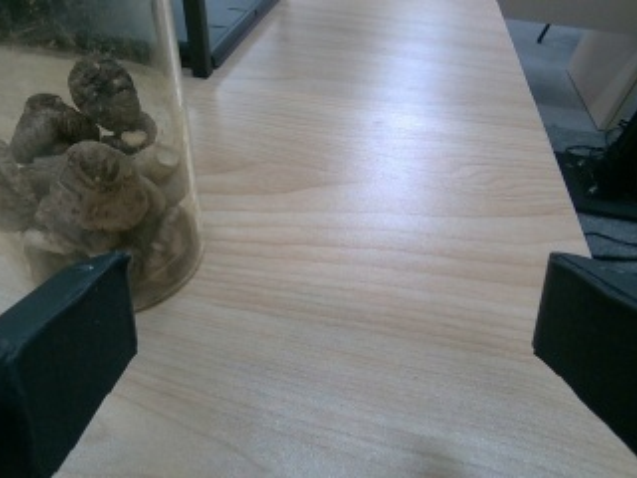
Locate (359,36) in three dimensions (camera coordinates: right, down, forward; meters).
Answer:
(0.031, -0.155, 0.332)

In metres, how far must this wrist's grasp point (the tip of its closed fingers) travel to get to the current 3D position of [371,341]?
0.043

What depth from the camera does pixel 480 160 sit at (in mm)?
223

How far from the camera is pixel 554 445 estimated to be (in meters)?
0.125

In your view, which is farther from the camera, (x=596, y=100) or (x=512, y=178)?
(x=596, y=100)

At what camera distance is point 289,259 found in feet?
0.540

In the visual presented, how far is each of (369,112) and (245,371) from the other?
0.172 m

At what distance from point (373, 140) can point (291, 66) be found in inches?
3.81

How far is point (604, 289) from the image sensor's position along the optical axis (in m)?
0.075

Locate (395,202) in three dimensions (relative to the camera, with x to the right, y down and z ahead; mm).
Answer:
(34, -16, 195)

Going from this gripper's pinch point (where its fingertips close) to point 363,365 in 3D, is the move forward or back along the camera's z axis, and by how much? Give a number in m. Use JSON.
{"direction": "forward", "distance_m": 0.024}

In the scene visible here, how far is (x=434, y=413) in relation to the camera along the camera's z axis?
0.420 feet

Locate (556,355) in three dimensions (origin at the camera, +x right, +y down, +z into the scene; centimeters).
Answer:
(4.7, 2.3, 8.7)

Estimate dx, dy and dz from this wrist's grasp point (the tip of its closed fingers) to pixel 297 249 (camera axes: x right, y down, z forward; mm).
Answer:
(-12, -2, 56)

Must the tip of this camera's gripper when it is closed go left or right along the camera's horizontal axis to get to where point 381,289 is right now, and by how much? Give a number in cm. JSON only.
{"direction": "right", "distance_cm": 1.9}

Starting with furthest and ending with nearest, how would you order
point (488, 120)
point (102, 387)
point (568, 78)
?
point (568, 78) > point (488, 120) > point (102, 387)

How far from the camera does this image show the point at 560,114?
164.9cm

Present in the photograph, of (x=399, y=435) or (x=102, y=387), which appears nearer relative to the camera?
(x=102, y=387)

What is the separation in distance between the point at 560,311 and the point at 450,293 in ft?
0.248

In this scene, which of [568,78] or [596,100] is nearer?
[596,100]

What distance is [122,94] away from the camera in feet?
0.334

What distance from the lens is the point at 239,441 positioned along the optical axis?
117 mm

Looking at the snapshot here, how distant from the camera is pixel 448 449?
121 millimetres

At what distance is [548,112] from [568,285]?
6.006 feet

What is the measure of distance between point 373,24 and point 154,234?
11.69 inches

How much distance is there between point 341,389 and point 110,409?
0.067 metres

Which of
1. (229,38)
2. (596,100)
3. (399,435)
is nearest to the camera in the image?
(399,435)
